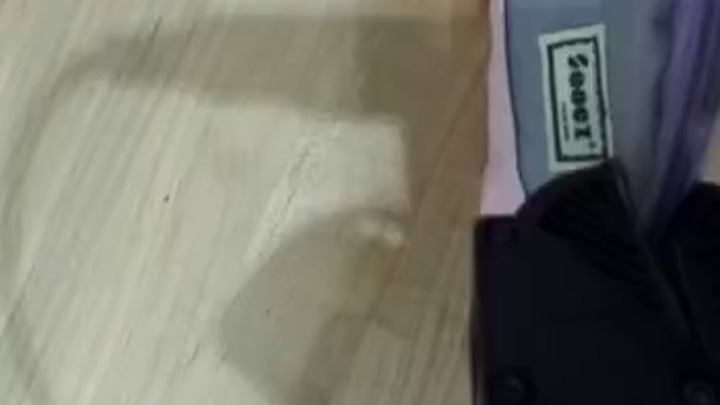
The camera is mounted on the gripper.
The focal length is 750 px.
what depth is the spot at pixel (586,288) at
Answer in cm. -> It's about 12.8 centimetres away.
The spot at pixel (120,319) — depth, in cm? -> The depth is 26.2 centimetres.
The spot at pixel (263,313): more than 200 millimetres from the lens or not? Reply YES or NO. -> YES.
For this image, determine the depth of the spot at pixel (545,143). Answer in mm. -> Somewhere near 205 millimetres.
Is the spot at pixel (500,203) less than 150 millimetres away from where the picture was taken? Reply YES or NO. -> NO.
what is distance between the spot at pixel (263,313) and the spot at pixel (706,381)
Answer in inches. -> approx 6.9 inches
